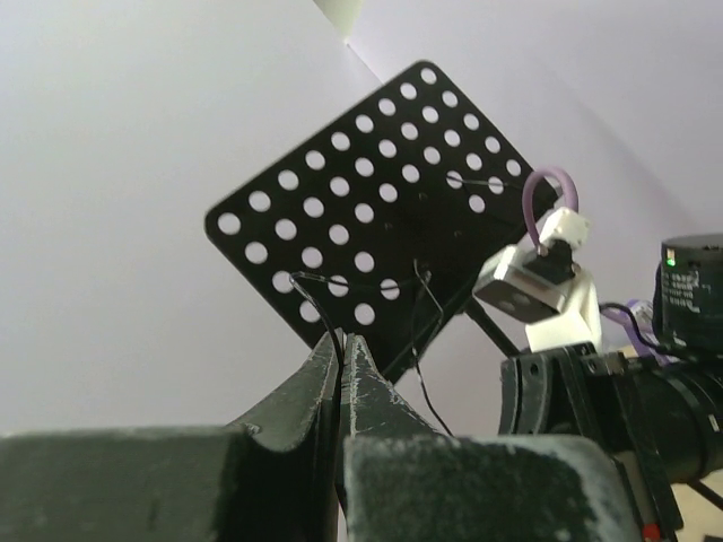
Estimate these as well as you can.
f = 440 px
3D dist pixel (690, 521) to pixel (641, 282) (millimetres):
450
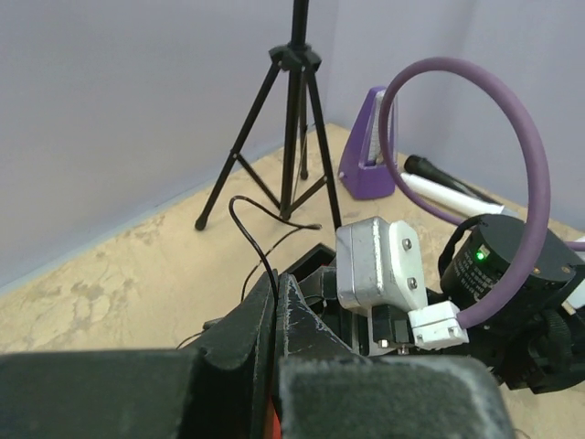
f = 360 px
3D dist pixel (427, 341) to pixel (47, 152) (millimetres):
550
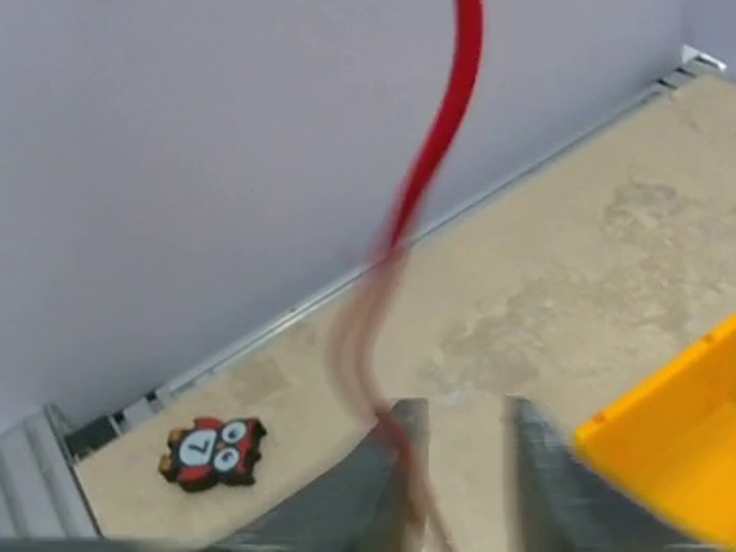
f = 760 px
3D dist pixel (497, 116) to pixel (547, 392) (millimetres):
317
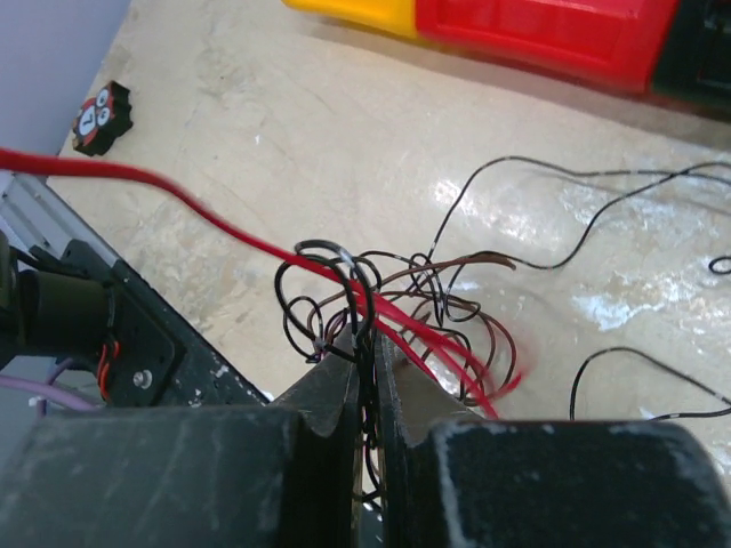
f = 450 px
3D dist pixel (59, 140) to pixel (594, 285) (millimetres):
606
